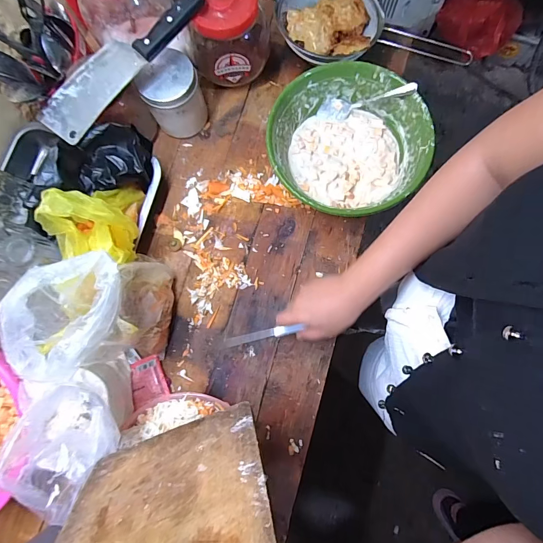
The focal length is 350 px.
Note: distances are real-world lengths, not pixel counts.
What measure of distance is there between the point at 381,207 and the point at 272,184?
0.186 meters

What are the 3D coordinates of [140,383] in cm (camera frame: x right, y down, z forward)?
(-19.6, 16.9, 53.6)

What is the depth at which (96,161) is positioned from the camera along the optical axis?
51.9 centimetres

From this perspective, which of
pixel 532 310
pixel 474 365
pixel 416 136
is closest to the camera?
pixel 532 310

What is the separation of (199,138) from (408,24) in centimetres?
136.2

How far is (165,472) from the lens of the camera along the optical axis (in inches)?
13.69

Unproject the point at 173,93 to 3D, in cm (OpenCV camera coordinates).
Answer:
(-14.1, -25.8, 50.9)

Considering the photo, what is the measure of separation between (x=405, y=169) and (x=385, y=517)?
3.767ft

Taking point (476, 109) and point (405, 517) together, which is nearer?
point (405, 517)

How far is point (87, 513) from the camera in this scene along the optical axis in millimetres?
325

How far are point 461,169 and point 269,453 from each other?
451 millimetres

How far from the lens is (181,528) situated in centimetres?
27.7

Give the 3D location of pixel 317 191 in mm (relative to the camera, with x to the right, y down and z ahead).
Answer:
(74, -129, 552)

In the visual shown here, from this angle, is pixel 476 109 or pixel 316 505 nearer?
pixel 316 505

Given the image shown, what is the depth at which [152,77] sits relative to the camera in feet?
1.687

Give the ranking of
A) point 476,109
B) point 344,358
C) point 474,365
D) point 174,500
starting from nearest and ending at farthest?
point 474,365 < point 174,500 < point 344,358 < point 476,109

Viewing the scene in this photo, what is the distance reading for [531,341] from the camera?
0.191 meters

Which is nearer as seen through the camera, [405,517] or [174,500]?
[174,500]

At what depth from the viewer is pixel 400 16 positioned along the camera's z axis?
1.415 metres

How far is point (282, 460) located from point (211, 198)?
42.1cm

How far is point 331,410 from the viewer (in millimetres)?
1234

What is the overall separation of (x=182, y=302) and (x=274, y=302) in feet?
0.484

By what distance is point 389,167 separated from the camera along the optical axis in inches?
21.69
